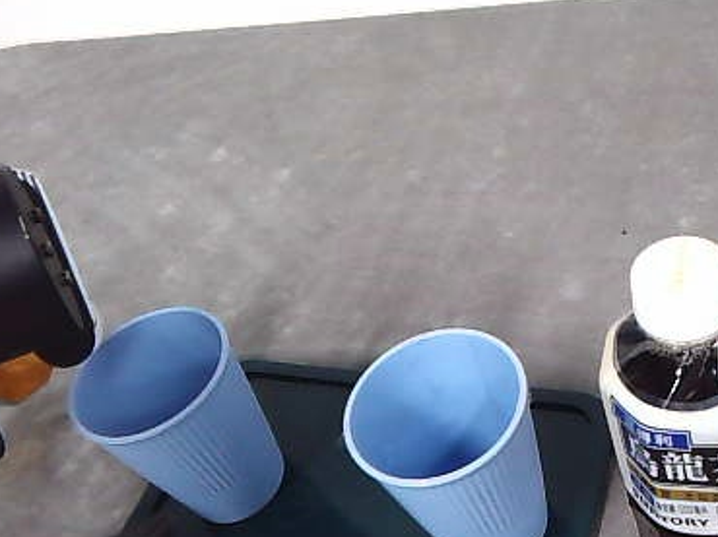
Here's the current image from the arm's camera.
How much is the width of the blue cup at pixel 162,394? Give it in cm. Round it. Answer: The breadth of the blue cup at pixel 162,394 is about 7 cm.
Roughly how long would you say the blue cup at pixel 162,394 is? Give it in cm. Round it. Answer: The longest visible dimension of the blue cup at pixel 162,394 is 12 cm.
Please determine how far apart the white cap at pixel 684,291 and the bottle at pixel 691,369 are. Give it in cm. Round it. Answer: A straight line from the white cap at pixel 684,291 to the bottle at pixel 691,369 would be 3 cm long.
